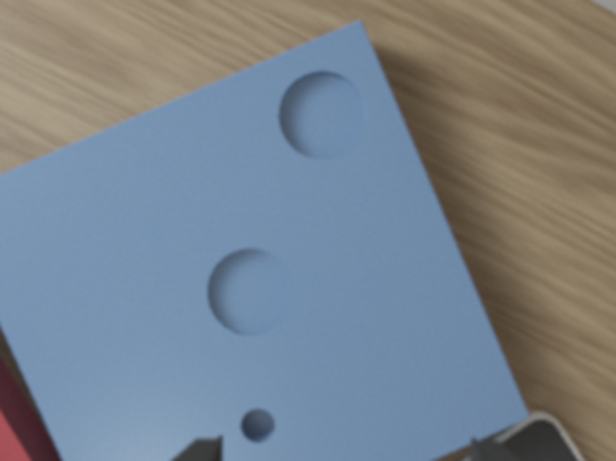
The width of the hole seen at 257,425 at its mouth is 14 mm.
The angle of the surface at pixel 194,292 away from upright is 90°.
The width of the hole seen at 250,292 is 34 mm.
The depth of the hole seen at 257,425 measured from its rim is 11 mm.
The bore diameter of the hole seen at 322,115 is 34 mm.
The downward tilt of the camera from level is 87°.
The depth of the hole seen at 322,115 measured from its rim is 5 mm.
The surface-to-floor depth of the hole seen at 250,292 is 4 mm.
